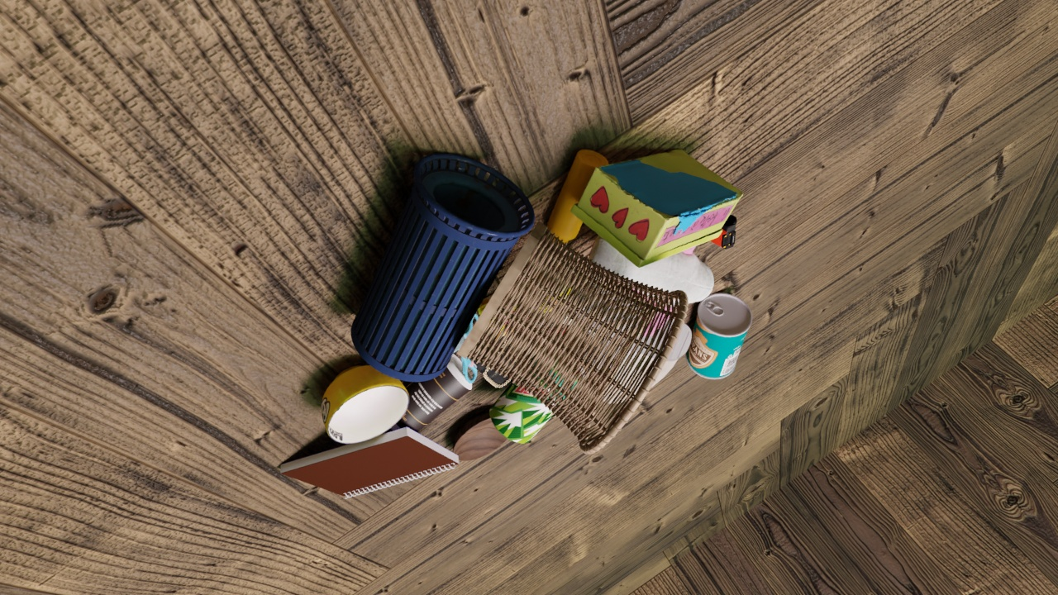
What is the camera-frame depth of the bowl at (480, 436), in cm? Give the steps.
Opposite edges: (458, 459), (498, 430)
Actual span across the view ≈ 8.4 cm
Span in pixels = √((498 − 458)² + (459 − 430)²) = 49 px
Focal length ≈ 760 px
Distance from the camera = focal length × actual span / span in pixels = 760 × 8.4 / 49 = 130.3 cm
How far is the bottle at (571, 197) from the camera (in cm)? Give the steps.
Opposite edges: (596, 151), (558, 238)
Actual span across the view ≈ 12.4 cm
Span in pixels = √((596 − 558)² + (238 − 151)²) = 95 px
Distance from the camera = focal length × actual span / span in pixels = 760 × 12.4 / 95 = 99.2 cm
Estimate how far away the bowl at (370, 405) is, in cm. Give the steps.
Opposite edges: (321, 404), (408, 404)
Actual span across the view ≈ 11.8 cm
Span in pixels = 408 − 321 = 87 px
Distance from the camera = focal length × actual span / span in pixels = 760 × 11.8 / 87 = 103.1 cm
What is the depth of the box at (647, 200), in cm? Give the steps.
Opposite edges: (602, 166), (710, 241)
Actual span across the view ≈ 16.9 cm
Span in pixels = √((710 − 602)² + (241 − 166)²) = 131 px
Distance from the camera = focal length × actual span / span in pixels = 760 × 16.9 / 131 = 98.0 cm
